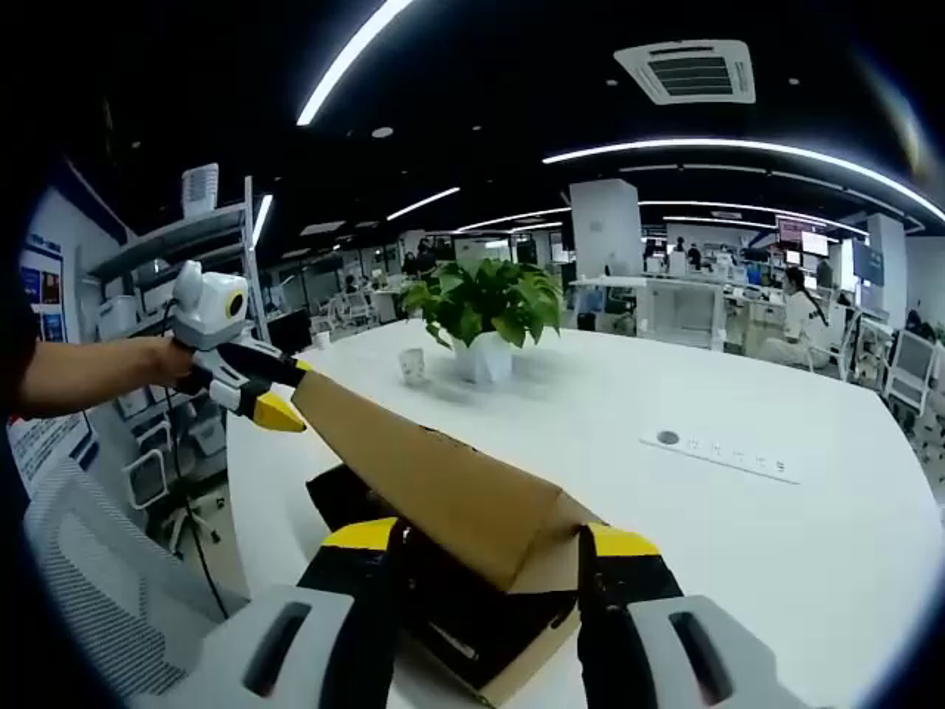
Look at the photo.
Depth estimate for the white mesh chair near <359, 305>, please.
550.0 centimetres
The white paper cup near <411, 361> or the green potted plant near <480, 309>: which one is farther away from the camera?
the white paper cup
